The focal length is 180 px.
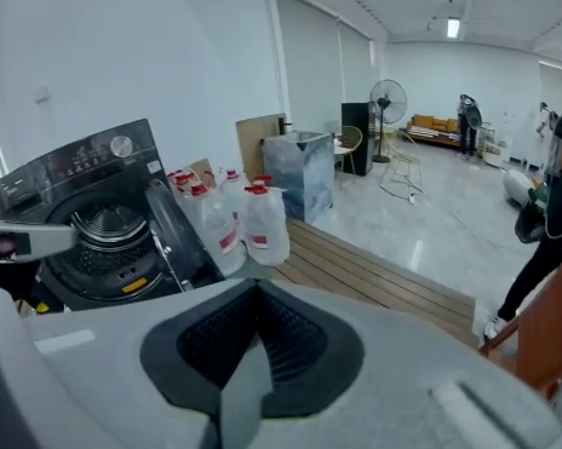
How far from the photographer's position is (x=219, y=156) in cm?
136.8

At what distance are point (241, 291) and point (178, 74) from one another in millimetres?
1435

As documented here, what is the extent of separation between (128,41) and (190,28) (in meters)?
0.453

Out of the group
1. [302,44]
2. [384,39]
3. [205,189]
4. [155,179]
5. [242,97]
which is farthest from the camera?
[384,39]

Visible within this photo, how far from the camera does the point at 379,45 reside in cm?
290.8

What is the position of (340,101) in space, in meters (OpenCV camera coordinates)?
(1.070, -2.030, 2.583)

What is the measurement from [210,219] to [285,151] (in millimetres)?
933

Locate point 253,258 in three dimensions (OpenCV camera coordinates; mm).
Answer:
(-157, 201, 1065)

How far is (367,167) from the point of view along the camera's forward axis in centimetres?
252.2

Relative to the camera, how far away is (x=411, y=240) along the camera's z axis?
56.78 inches

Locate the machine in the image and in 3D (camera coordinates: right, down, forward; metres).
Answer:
(98, 207), at (-0.534, -0.026, 0.387)

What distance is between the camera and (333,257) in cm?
122.3

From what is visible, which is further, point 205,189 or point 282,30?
point 282,30

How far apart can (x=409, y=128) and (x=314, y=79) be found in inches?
145.14

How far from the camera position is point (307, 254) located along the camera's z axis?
1213mm

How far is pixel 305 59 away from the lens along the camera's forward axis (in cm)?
170.7

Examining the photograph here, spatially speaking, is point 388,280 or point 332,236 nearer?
point 388,280

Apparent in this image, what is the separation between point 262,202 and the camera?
91.1 centimetres
